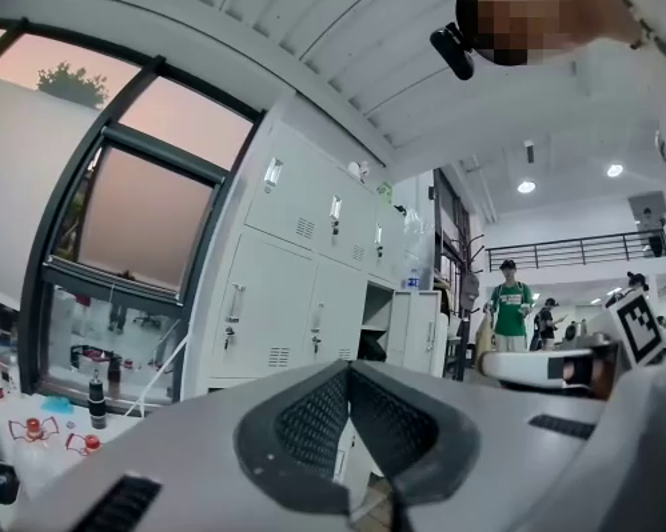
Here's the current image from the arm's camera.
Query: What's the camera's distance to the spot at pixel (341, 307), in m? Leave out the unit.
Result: 0.794
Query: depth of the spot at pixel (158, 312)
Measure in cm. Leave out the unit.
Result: 87.9
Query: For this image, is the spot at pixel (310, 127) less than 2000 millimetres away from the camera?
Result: yes
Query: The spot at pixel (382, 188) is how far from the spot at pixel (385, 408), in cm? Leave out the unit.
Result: 125.9
